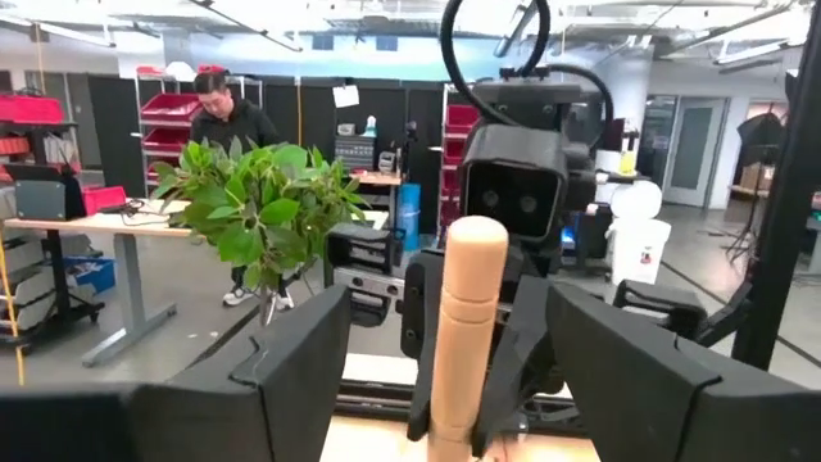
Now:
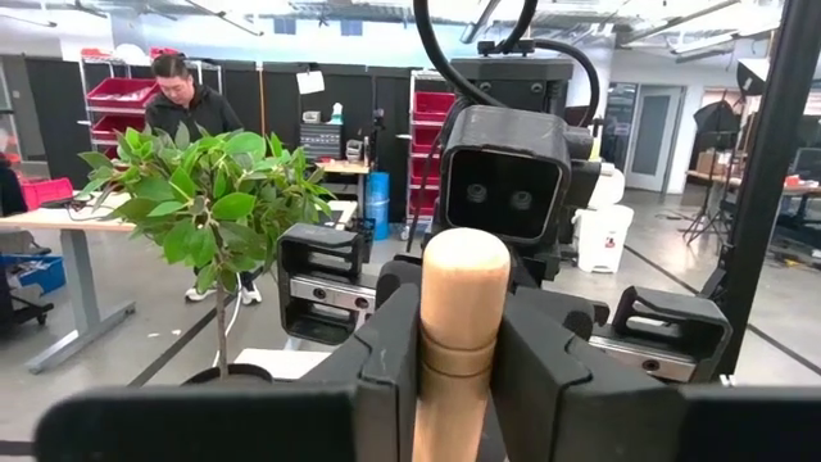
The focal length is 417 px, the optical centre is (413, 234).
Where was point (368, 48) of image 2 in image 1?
[403, 62]
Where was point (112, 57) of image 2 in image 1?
[164, 74]
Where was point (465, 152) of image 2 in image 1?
[479, 164]
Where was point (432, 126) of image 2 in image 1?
[463, 139]
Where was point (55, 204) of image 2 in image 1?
[111, 210]
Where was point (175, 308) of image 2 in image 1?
[212, 311]
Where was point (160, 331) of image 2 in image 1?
[199, 333]
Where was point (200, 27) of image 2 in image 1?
[244, 45]
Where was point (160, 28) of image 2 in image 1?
[208, 47]
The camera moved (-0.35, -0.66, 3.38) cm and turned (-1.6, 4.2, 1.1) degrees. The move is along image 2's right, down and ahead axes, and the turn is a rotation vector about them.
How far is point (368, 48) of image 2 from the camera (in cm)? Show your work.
Same point in image 1: (403, 62)
Lens distortion: small
With the camera's turn undone = (403, 62) rotated by (1.6, -4.2, -1.1) degrees = (369, 48)
Disparity in x = 369 - 368 = 1 px, too small to triangulate
Depth ≈ 493.9 cm
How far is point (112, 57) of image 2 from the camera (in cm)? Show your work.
Same point in image 1: (164, 74)
Lens distortion: small
With the camera's turn undone = (164, 74) rotated by (1.6, -4.2, -1.1) degrees = (114, 58)
Disparity in x = 114 - 112 = 2 px, too small to triangulate
Depth ≈ 434.6 cm
